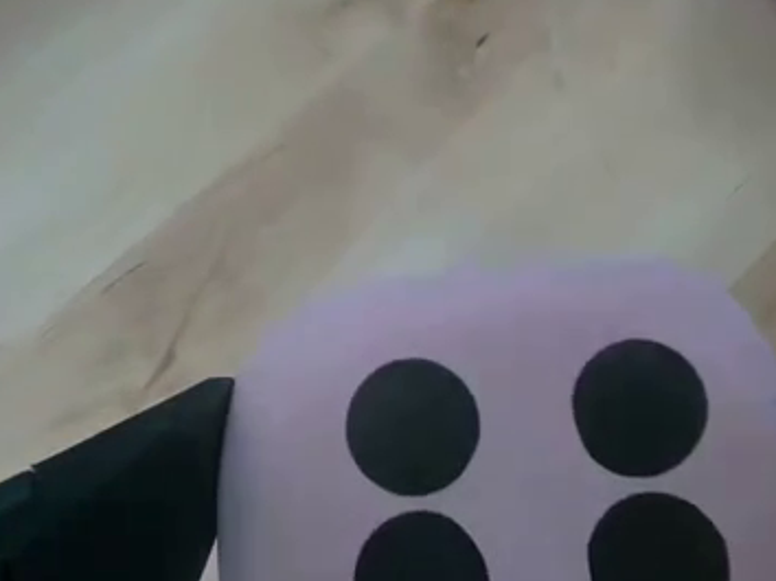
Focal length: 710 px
Q: Is the pink die at column 520, row 483 within a radius of 6 centimeters around the gripper fingertips? Answer in JSON.
A: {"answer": true}
